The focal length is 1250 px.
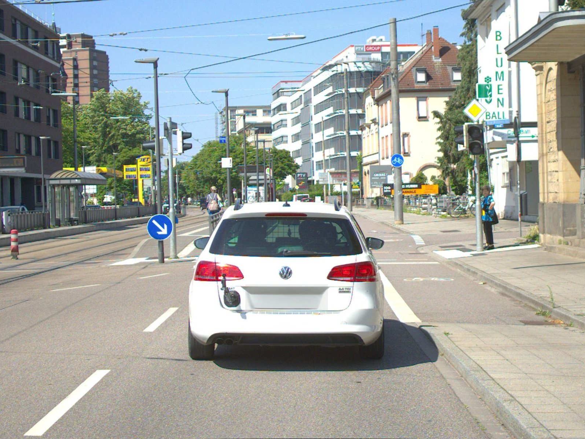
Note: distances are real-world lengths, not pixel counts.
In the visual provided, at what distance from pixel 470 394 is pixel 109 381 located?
295 centimetres

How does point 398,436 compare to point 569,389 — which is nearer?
point 398,436

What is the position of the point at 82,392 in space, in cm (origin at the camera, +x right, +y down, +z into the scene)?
(-161, 132, 960)

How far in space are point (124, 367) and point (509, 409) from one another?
155 inches

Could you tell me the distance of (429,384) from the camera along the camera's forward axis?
10.0 m

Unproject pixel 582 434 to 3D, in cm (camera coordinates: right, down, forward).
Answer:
(174, 128, 749)

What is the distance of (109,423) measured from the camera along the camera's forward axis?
850 cm

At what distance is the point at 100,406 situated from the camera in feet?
29.4

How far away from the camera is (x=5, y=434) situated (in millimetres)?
8119

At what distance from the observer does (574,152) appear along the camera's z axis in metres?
28.1

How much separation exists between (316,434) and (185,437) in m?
0.83

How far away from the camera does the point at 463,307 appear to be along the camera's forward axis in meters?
17.2

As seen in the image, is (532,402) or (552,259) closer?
(532,402)

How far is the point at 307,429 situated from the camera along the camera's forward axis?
8.20 metres

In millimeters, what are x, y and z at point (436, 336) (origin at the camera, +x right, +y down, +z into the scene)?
(1544, 1247, 13470)

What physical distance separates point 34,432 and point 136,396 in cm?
140

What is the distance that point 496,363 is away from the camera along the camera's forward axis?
1068 cm

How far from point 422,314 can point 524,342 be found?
3.41 meters

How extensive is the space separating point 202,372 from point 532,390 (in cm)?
300

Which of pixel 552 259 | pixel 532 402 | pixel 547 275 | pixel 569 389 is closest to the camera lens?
pixel 532 402

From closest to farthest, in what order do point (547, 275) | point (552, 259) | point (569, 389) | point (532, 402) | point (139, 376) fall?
point (532, 402) → point (569, 389) → point (139, 376) → point (547, 275) → point (552, 259)

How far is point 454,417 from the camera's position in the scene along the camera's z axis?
8.61m
